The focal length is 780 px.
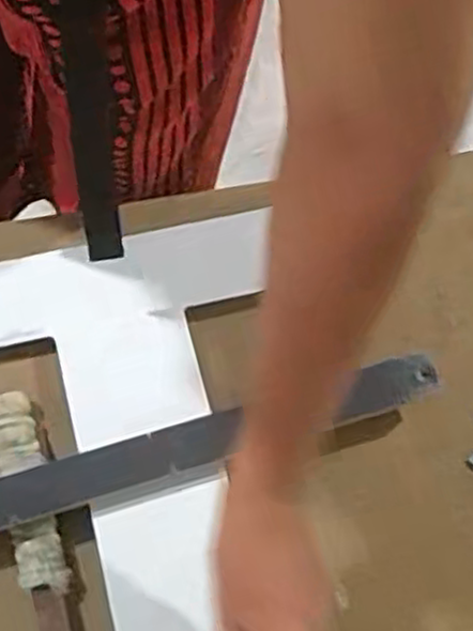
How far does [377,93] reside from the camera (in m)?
0.287

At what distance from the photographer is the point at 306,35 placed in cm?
30.0

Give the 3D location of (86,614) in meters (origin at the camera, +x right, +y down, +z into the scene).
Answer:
(-0.102, 0.201, 0.514)

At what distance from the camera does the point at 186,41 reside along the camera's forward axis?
458 mm

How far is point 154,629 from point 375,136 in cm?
34.8

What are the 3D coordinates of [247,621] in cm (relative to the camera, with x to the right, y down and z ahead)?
(0.4, 15.8, 40.5)

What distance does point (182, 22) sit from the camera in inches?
17.48

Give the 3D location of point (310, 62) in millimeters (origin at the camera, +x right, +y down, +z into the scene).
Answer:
(27, -98, 307)

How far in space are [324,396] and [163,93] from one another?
23.1cm

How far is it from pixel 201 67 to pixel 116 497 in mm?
286

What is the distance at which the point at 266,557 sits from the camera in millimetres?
410

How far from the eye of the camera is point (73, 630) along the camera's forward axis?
505 millimetres

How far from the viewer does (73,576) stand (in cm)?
51.6

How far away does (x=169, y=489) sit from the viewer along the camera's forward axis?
525 millimetres

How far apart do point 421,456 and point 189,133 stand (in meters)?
0.290

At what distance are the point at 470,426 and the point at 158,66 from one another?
339mm

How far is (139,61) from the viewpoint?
460 mm
